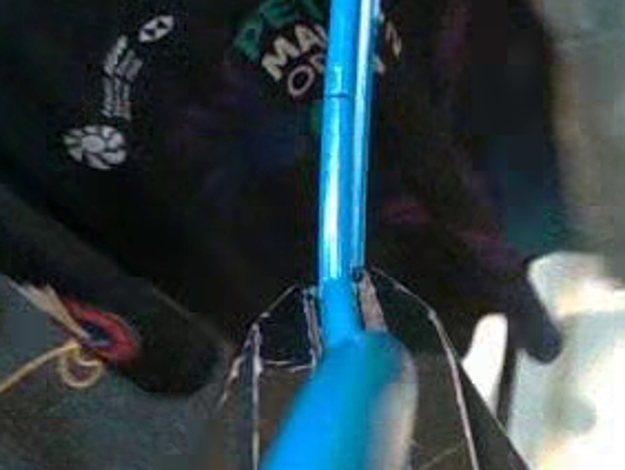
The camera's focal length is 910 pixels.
the spot at pixel column 581, row 327 range from camera	0.907 metres
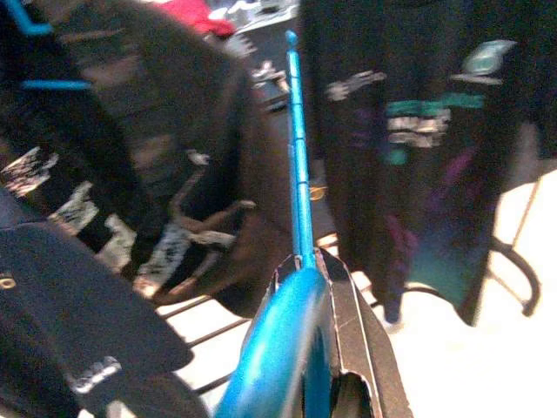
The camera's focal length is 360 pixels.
the spot at pixel column 457, row 377 range from camera	0.771 metres
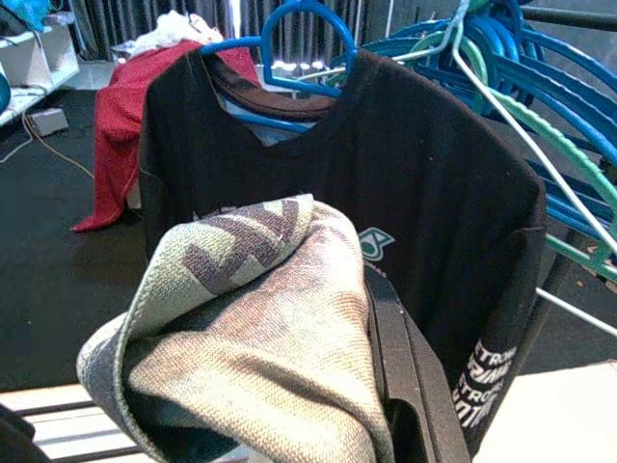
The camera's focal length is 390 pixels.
the spot at pixel column 227, row 158 range from camera	0.369 metres
